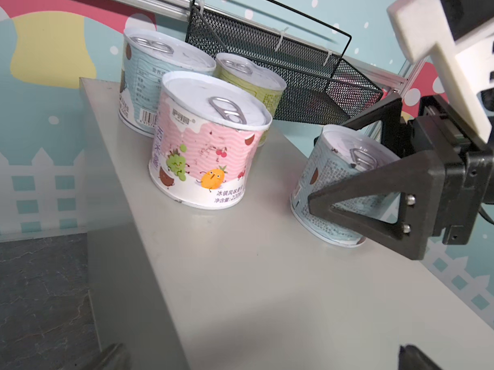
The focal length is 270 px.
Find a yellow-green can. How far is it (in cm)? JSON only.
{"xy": [238, 70], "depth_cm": 26.2}
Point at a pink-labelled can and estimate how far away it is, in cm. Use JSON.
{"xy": [214, 121], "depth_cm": 15.5}
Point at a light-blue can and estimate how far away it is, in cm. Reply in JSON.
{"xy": [157, 54], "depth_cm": 20.6}
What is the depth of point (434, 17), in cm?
13.8
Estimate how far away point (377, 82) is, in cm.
75.3
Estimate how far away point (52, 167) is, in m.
0.493
